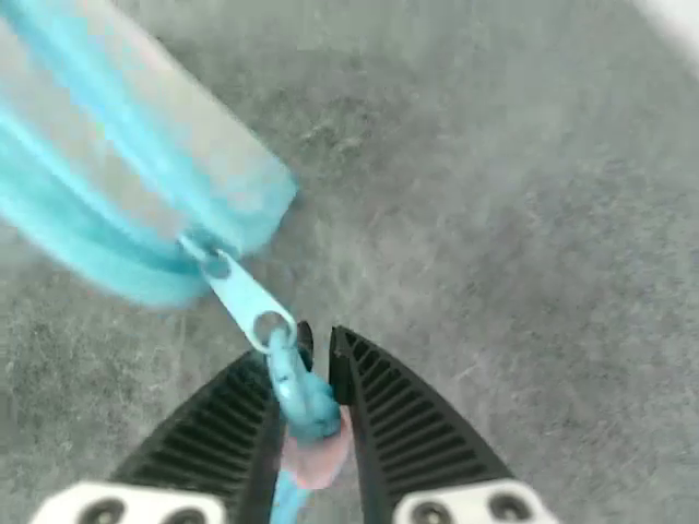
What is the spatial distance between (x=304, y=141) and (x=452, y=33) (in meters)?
0.122

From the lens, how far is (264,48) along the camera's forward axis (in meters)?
0.291

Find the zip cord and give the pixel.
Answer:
[297, 386]

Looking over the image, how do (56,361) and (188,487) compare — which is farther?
(56,361)

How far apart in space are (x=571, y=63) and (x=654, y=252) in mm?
141

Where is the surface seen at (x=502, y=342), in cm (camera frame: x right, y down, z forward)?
(9.0, 5.0, 31.1)

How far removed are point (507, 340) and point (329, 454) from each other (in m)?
0.209

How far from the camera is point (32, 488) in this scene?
0.260 m

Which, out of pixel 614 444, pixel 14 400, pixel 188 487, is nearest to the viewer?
pixel 188 487

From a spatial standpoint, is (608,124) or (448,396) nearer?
(448,396)

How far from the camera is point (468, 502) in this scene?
0.247 ft

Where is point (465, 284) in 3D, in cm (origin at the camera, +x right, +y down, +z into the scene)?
(6.6, 1.4, 30.8)

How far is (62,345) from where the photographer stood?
0.863 ft

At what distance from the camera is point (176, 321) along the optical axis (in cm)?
27.4

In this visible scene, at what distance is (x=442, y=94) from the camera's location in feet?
1.029

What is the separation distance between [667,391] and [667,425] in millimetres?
23

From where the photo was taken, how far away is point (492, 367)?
12.15 inches

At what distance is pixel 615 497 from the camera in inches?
12.69
